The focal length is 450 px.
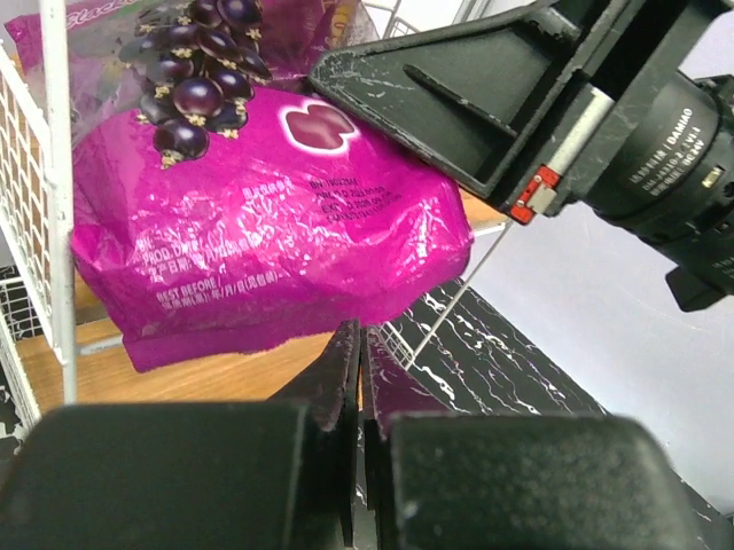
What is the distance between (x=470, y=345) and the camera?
2.017ft

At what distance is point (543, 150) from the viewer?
148mm

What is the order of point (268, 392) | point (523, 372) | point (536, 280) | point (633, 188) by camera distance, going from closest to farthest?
point (268, 392)
point (633, 188)
point (523, 372)
point (536, 280)

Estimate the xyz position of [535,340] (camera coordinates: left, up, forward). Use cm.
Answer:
(-25.4, -9.4, 68.1)

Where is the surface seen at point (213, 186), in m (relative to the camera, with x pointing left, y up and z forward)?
(0.045, 0.027, 0.130)

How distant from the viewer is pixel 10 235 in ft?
0.56

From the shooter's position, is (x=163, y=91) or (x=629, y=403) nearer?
(x=163, y=91)

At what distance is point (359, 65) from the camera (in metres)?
0.16

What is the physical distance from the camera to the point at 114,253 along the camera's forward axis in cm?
11.7

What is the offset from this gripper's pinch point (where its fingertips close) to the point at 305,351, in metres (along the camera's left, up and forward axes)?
(0.066, -0.058, 0.331)

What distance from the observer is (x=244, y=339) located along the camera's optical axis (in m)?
0.14

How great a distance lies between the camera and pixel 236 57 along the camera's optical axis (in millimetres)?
149

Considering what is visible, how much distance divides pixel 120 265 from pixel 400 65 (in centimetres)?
11.5

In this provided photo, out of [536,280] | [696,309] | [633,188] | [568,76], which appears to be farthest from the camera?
[536,280]

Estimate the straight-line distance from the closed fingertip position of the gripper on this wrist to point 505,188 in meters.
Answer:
0.07

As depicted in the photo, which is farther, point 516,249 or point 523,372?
point 516,249

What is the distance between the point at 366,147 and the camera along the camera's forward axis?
161mm

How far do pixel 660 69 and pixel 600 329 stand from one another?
58.9 centimetres

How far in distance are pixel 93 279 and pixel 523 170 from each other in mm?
136

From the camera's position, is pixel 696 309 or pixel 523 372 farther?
pixel 523 372

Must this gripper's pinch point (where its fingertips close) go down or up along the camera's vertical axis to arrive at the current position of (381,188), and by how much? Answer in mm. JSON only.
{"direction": "up", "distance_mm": 51}

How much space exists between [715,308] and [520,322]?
0.25m

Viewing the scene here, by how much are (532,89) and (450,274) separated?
7.2cm

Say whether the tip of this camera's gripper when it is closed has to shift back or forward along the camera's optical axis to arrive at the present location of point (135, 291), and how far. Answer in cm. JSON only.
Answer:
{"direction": "back", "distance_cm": 3.1}

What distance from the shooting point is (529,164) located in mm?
151

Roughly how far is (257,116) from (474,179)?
0.08m

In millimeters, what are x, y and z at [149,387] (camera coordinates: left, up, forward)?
(190, -94, 385)
